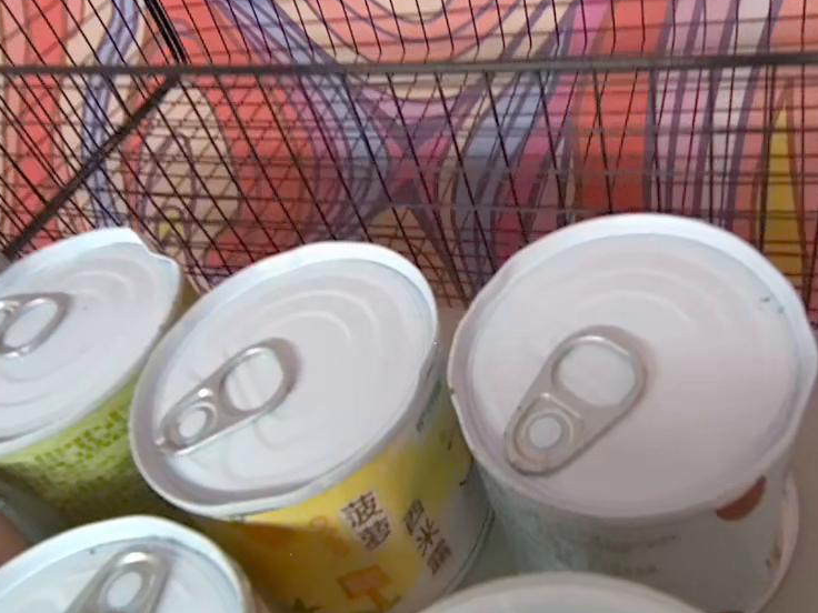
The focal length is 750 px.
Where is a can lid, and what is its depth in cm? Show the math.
Location: (283, 380)
Edges: (132, 436), (437, 316)
Size in pixels = √((437 − 132)² + (436 − 316)²) = 328 px
Real size ≈ 7.4 cm
Distance from the camera = focal length × real size ÷ size in pixels = 750 × 7.4 ÷ 328 = 16.9 cm
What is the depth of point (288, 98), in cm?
46.7
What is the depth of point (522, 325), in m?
0.17
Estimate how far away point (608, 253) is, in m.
0.18
